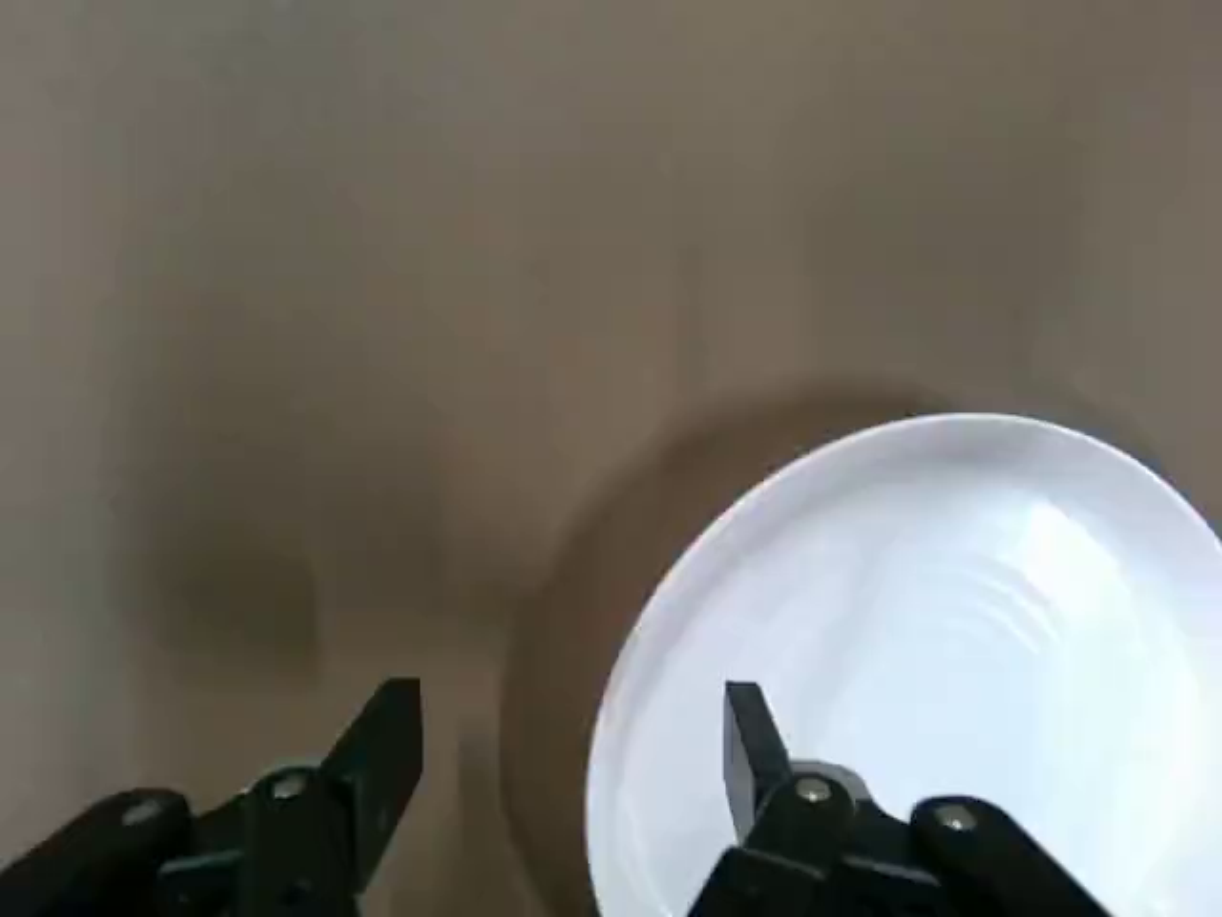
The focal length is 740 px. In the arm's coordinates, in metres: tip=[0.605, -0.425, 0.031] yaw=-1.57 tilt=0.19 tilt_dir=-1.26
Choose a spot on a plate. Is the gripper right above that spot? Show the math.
Plate: at (969, 602)
Going straight down, the gripper lands at: (561, 660)
Error right in the picture ≈ 0.107 m
Error up in the picture ≈ 0.013 m
Picture right, in the arm's axes = (cos(yaw), sin(yaw)) = (cos(-1.57), sin(-1.57)) = (0.001, -1.000)
Picture up, in the arm's axes = (-sin(yaw), cos(yaw)) = (1.000, 0.001)
Move = error right × picture right + error up × picture up = 0.107 × (0.001, -1.000) + 0.013 × (1.000, 0.001) = (0.013, -0.107) m
Target = tip + move = (0.605, -0.425) + (0.013, -0.107) = (0.618, -0.532) m
Length of the move = √(0.013² + (-0.107)²) = 0.108 m
Lined up (within 0.02 m)? 0.108 ≥ 0.02, so no
